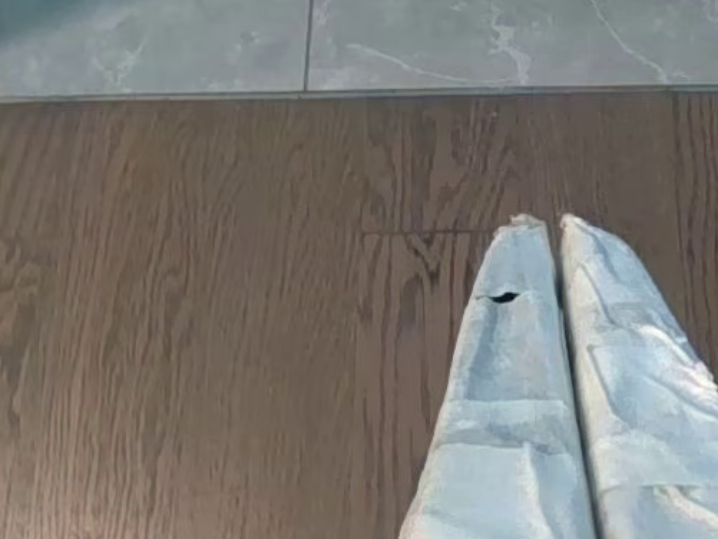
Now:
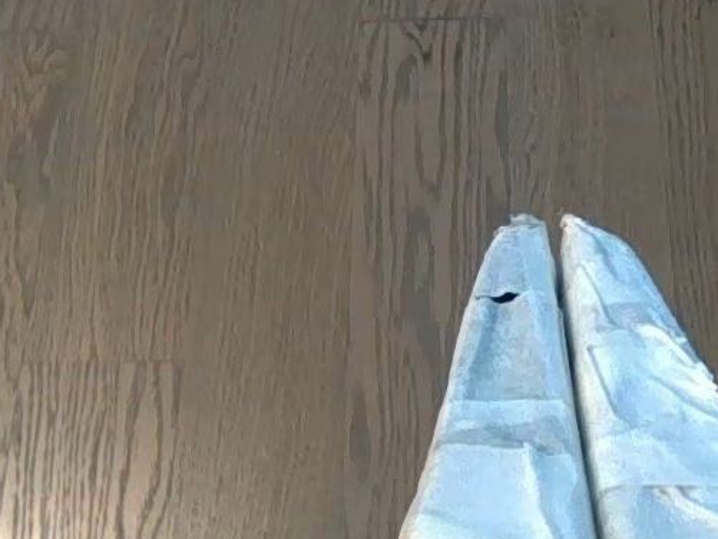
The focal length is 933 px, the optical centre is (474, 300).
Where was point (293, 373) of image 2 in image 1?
out of view
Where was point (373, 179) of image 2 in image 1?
[374, 423]
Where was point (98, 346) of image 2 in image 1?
out of view
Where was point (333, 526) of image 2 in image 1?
out of view
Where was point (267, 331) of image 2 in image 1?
out of view
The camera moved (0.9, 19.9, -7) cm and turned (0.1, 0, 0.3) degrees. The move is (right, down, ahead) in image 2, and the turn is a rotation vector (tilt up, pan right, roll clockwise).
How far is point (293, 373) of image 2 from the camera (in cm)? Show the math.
Match in image 1: out of view, so can't triangulate
Depth by eye ≈ 73.9 cm
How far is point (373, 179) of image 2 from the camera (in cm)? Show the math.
Match in image 1: (374, 423)
Lens distortion: small
With the camera's turn undone = (374, 423) rotated by (-0.1, 0, -0.3) degrees = (375, 425)
Shift in y = 425 - 179 = 246 px
Pixels from centre = 425 - 300 = 125 px
Depth = (focal length · move down - pixels from centre · move ahead) / shift = (933 · 19.9 - 125 · (-7)) / 246 = (18566.7 - (-875)) / 246 = 19441.7 / 246 = 79.0 cm
